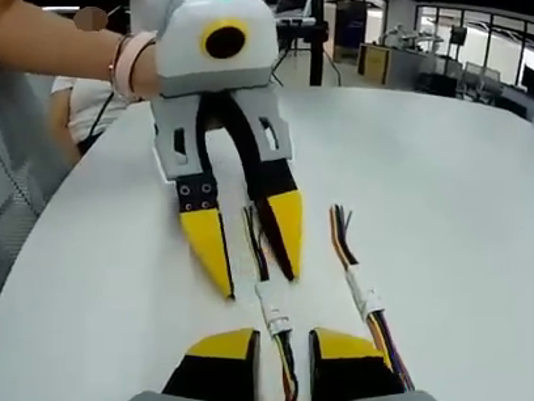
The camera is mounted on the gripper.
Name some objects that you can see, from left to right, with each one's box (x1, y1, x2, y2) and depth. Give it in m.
multicolored wire connector: [330, 204, 415, 391], 0.138 m
gray mesh chair: [459, 62, 483, 100], 3.175 m
gray mesh chair: [480, 67, 503, 100], 2.950 m

